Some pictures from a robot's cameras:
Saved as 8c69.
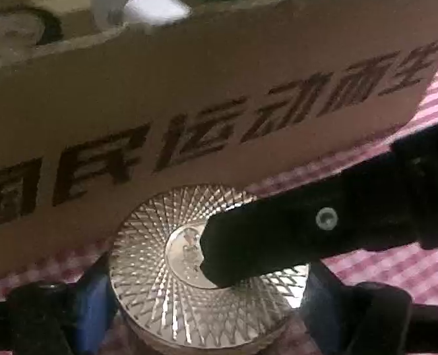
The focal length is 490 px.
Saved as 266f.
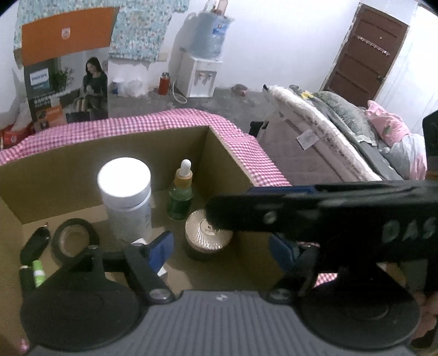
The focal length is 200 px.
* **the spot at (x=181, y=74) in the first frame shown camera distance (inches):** 6
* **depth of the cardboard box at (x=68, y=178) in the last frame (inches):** 8
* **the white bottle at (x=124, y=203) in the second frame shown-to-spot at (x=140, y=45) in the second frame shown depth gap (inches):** 41
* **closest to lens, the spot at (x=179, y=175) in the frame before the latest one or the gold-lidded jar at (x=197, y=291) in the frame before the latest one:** gold-lidded jar at (x=197, y=291) in the frame before the latest one
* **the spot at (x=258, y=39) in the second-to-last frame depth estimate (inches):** 6
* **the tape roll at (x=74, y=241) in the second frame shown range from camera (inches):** 8
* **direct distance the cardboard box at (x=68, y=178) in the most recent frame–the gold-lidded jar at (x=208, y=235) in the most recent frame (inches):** 7
